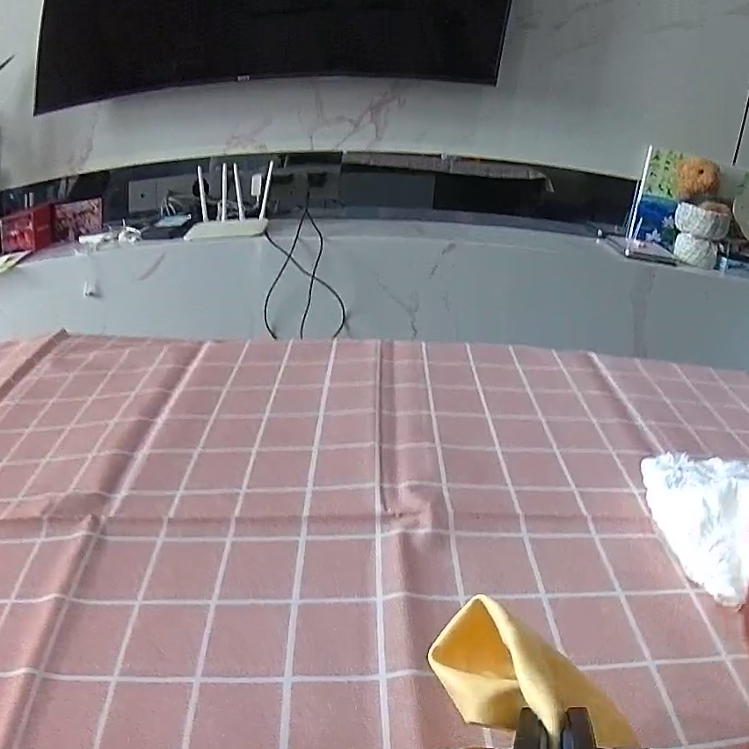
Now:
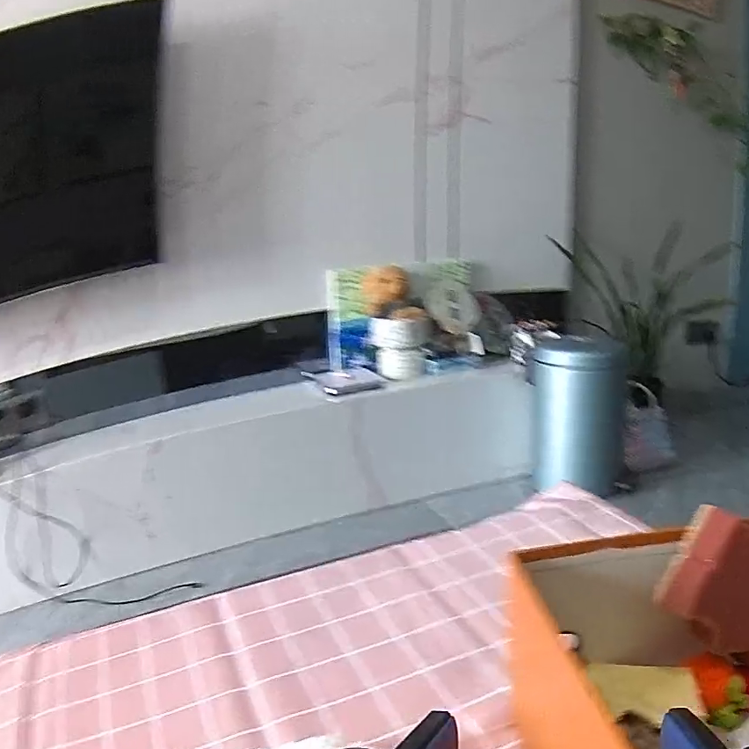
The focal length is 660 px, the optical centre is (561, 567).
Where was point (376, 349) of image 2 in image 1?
[674, 230]
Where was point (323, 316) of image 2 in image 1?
[633, 186]
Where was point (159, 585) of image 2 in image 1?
hidden
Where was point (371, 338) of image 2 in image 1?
[672, 219]
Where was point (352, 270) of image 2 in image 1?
[671, 152]
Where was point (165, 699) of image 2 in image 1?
[552, 409]
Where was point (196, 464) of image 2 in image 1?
[481, 276]
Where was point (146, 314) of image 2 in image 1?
[462, 129]
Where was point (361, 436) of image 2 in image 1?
[643, 302]
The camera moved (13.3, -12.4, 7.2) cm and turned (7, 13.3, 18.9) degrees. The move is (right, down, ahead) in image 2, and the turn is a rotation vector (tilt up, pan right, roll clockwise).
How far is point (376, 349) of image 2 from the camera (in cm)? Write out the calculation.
In image 1: (674, 230)
Lens distortion: too large to triangulate
Depth: about 160.3 cm
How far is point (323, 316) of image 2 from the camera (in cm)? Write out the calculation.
In image 1: (633, 186)
Lens distortion: too large to triangulate
Depth: about 156.4 cm
